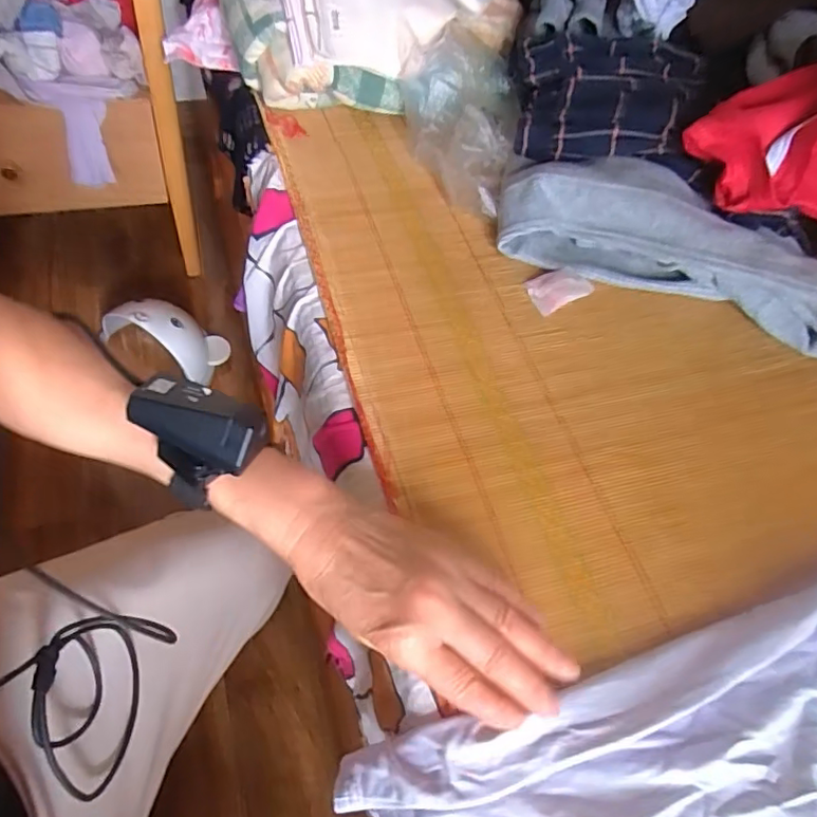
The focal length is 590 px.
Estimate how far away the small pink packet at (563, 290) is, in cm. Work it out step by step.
Endpoints: (534, 306), (587, 279)
True span ≈ 5.2 cm
Apparent span = sqrt((587 - 534)^2 + (306 - 279)^2) = 59 px
Depth = focal length * true span / apparent span = 590 * 5.2 / 59 = 52.0 cm
